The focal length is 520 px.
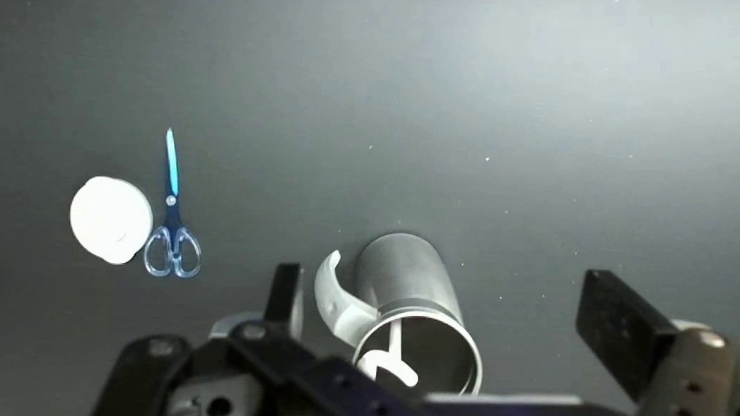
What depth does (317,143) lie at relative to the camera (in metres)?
0.548

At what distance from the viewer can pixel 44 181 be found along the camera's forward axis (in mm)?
554

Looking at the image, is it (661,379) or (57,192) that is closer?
(661,379)

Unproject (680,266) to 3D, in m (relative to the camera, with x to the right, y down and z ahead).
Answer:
(0.330, 0.063, 0.566)

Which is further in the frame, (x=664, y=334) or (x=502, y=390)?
(x=502, y=390)

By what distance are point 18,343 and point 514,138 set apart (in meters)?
0.608

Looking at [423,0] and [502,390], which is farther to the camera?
[502,390]

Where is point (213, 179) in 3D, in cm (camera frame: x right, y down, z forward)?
(-16.9, -3.1, 55.3)

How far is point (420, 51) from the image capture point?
534 millimetres

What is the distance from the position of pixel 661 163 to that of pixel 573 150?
9.1cm

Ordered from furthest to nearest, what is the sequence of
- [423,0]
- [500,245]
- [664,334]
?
1. [500,245]
2. [423,0]
3. [664,334]

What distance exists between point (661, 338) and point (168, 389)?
4.38 inches

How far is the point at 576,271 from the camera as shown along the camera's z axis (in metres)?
0.568

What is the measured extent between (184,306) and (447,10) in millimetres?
424

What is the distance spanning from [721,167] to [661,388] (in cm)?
55.7

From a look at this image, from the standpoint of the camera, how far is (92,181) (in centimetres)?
54.7

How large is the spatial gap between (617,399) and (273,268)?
416 mm

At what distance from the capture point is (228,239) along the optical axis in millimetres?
564

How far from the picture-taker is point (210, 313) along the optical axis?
57.8cm

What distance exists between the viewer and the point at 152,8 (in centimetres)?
52.7

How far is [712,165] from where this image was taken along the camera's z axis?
55.0cm

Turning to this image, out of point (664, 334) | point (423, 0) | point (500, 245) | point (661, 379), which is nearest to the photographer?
point (661, 379)

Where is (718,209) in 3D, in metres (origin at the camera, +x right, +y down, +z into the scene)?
(0.361, 0.002, 0.557)
